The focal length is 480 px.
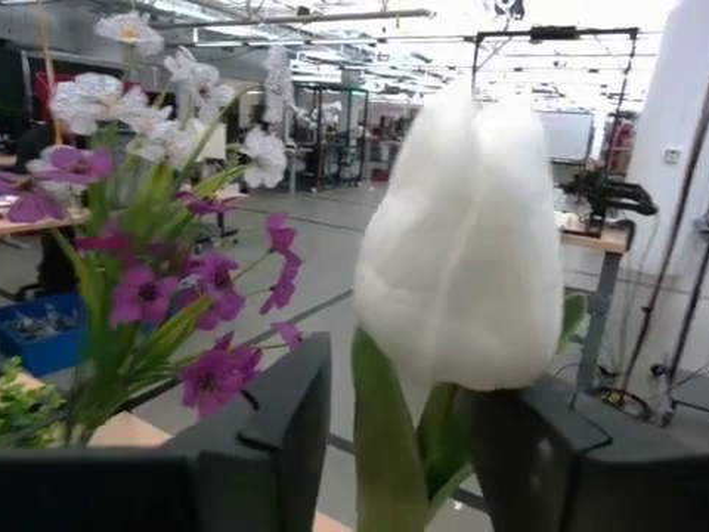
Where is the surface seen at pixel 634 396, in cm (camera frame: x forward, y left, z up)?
(260.1, -151.6, -70.8)

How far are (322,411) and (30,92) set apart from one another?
5.569m

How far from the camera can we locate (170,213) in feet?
0.856

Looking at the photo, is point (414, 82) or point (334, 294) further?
point (414, 82)

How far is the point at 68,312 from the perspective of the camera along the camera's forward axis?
2762mm

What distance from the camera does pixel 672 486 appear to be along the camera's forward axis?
0.044 m

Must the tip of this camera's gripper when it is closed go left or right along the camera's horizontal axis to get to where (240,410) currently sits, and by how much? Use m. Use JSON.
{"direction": "left", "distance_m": 0.025}

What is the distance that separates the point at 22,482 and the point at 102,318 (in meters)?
0.269

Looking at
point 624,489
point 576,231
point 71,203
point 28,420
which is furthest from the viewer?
point 576,231

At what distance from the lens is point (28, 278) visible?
330.9 centimetres

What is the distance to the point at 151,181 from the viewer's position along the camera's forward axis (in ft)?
0.852

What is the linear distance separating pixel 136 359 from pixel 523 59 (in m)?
4.160

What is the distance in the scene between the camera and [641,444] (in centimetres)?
5.9

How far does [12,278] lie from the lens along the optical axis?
10.793ft

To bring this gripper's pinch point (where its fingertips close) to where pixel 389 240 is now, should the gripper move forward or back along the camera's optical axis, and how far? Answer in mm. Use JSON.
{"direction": "back", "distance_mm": 34}

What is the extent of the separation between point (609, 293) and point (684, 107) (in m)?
1.674

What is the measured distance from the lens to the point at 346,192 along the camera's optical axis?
220.66 inches

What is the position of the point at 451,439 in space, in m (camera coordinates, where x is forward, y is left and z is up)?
(0.099, -0.020, -0.036)

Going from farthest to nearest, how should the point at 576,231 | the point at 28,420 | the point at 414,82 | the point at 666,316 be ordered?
the point at 414,82
the point at 666,316
the point at 576,231
the point at 28,420

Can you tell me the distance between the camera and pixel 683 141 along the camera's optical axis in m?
3.344

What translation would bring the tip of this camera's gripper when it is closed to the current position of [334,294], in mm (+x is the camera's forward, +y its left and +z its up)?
(3631, 165, -205)

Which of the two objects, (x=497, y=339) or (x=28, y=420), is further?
(x=28, y=420)

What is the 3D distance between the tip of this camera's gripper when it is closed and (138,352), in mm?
221

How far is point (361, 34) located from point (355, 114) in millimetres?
831

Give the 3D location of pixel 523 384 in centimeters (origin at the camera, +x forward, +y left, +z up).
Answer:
(7.6, -2.7, -1.9)

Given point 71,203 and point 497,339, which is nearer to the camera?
point 497,339

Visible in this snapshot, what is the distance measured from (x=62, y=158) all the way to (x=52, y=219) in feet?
0.101
